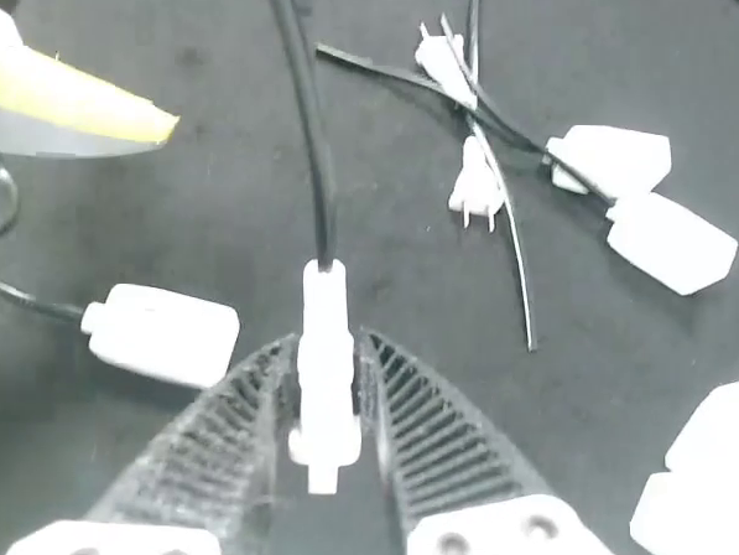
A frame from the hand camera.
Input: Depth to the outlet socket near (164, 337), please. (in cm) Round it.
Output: 23
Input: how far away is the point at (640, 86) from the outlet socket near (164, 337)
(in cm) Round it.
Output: 30
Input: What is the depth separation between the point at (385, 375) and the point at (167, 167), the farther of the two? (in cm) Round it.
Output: 15
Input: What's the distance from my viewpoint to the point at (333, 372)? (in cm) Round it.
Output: 12
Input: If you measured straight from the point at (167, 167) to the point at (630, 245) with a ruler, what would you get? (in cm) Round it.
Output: 23
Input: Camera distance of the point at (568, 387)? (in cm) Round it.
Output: 26
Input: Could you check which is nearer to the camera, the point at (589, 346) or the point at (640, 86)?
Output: point at (589, 346)
